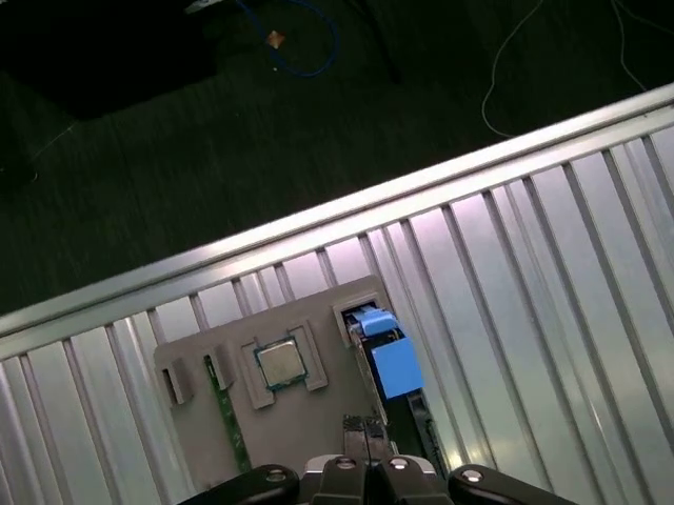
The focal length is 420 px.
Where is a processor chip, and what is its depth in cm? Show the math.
Pixel: (279, 360)
Edge pixels: (273, 343), (288, 384)
Apparent span = sqrt((288 - 273)^2 + (384 - 343)^2) = 44 px
Physical span ≈ 3.6 cm
Depth = focal length * physical span / apparent span = 420 * 3.6 / 44 = 34.4 cm
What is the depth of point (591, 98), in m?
1.247
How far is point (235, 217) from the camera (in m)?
1.192
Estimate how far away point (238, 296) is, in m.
0.368
